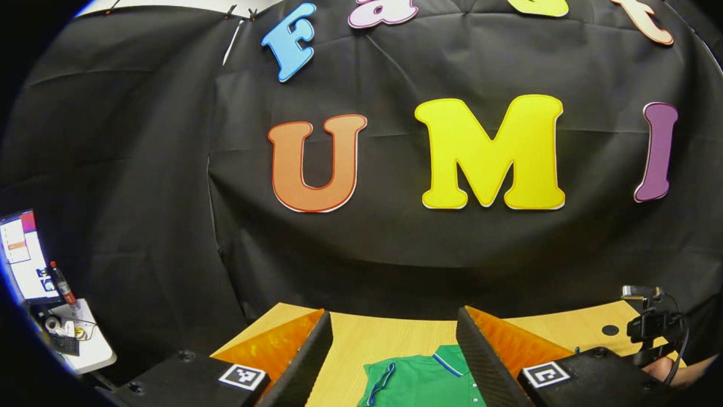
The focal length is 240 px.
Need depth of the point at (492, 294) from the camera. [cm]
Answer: 48.2 cm
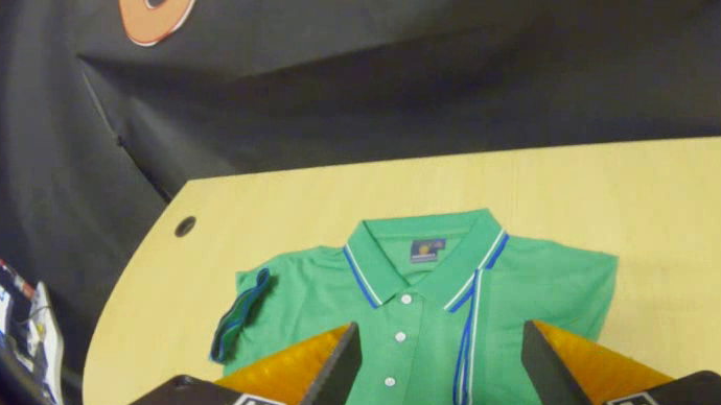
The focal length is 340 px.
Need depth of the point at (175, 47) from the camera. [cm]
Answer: 47.3 cm
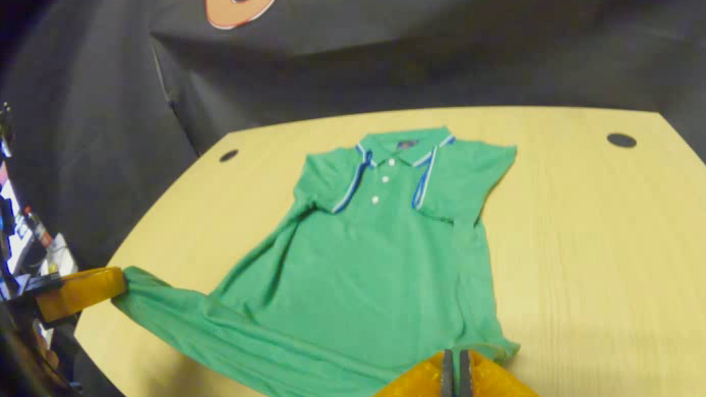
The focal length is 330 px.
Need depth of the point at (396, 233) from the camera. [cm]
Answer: 38.4 cm
